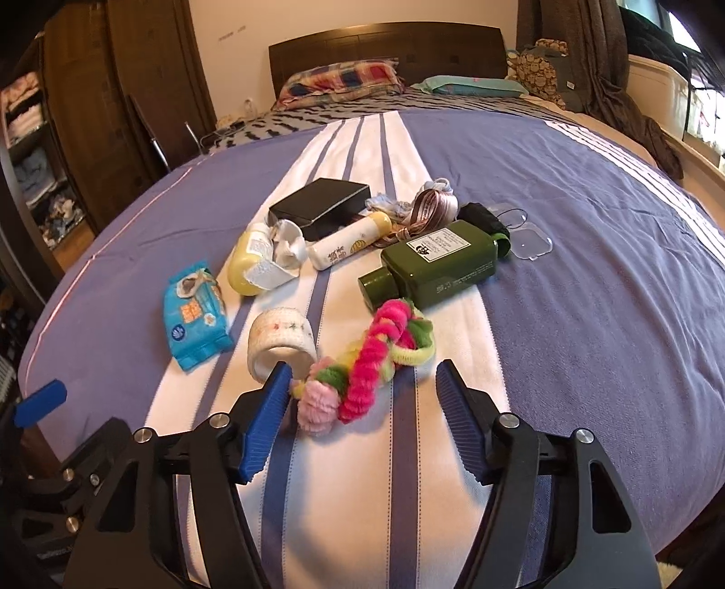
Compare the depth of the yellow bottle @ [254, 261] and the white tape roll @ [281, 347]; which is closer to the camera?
the white tape roll
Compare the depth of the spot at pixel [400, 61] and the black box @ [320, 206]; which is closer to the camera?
the black box @ [320, 206]
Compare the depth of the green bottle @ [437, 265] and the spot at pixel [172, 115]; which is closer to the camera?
the green bottle @ [437, 265]
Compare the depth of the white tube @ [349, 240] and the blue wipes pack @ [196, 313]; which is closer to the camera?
the blue wipes pack
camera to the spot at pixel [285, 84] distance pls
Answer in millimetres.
about 1146 mm
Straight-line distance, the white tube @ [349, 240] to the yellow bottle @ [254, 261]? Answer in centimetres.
about 6.8 cm
